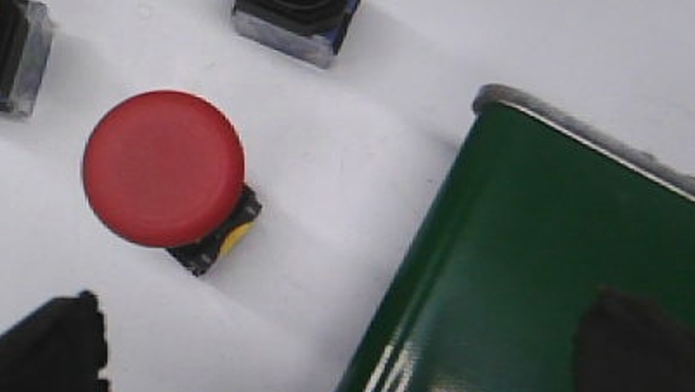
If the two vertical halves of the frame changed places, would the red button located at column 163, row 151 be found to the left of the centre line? No.
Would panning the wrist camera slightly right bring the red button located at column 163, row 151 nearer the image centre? No.
